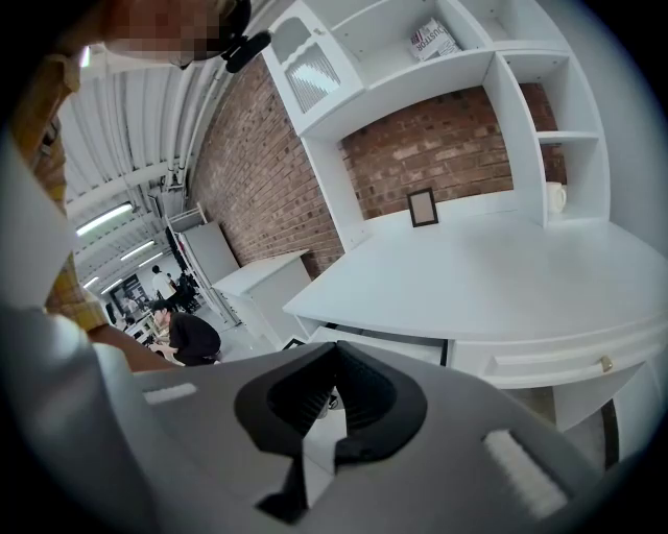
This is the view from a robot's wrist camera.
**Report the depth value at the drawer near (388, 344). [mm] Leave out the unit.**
330

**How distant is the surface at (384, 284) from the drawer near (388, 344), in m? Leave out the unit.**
0.145

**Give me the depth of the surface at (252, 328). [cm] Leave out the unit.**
139.4

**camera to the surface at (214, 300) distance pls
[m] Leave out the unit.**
1.914

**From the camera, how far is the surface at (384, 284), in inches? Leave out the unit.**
13.1

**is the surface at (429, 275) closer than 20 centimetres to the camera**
No

